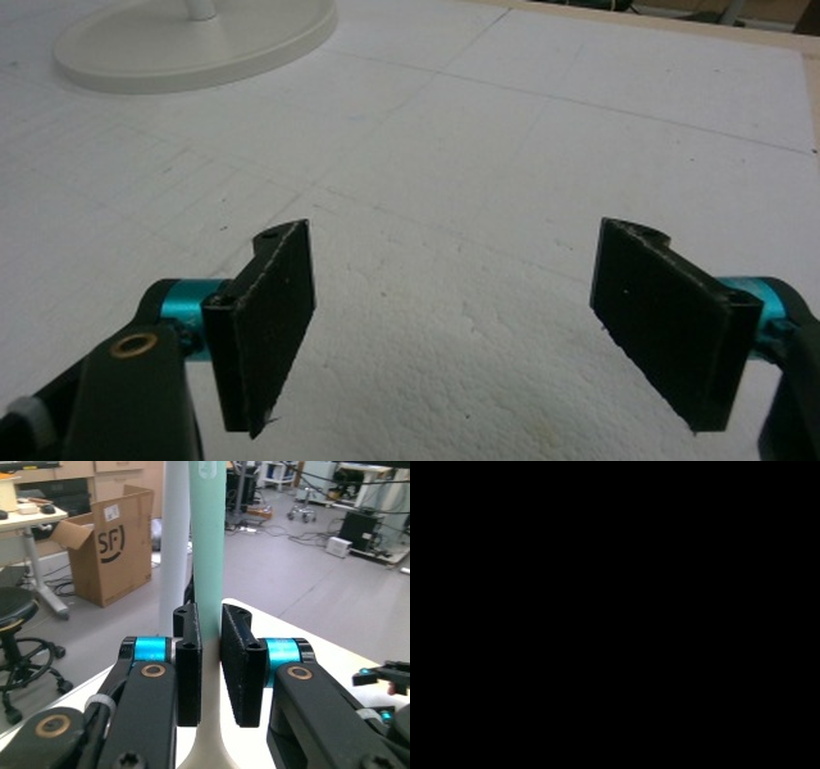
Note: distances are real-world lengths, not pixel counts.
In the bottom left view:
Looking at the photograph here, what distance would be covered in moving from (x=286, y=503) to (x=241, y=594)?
11.807 ft

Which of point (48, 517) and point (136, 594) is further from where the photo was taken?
point (136, 594)

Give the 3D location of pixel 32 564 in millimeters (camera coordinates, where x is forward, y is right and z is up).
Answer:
(1747, -1140, 335)

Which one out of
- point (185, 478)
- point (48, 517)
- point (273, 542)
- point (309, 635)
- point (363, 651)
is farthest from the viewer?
point (273, 542)

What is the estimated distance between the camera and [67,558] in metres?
2.449

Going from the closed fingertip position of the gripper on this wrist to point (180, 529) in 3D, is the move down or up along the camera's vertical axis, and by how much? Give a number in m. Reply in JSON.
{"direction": "up", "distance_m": 0.067}

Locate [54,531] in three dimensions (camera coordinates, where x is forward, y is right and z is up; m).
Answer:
(1.585, -0.897, 0.493)

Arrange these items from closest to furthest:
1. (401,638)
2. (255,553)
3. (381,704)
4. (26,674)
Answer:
(381,704)
(26,674)
(401,638)
(255,553)

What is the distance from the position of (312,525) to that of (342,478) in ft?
4.780

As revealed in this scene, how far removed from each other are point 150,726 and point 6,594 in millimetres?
1273

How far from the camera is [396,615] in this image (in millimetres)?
2174

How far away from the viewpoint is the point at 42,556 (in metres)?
2.417

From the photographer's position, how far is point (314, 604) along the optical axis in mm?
2217

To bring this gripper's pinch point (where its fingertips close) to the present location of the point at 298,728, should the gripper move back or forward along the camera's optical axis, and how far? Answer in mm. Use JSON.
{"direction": "back", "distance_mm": 54}

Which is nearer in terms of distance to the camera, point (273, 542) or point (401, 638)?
point (401, 638)

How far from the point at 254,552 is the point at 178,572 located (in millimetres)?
2951

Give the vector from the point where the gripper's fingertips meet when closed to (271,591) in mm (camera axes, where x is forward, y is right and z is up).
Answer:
(2219, 535, 203)

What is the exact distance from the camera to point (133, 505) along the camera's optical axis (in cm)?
175.2

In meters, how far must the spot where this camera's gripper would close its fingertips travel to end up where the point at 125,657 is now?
0.041

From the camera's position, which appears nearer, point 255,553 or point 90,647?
point 90,647

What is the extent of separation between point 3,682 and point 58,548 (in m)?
1.690

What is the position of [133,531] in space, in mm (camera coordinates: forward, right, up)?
(1832, -479, 563)

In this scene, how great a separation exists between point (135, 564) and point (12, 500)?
2.729 ft

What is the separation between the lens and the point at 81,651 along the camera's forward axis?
1.465 metres

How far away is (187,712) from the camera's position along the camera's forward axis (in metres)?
0.082

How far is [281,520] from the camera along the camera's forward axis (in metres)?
4.199

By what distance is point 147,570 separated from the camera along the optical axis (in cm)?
212.2
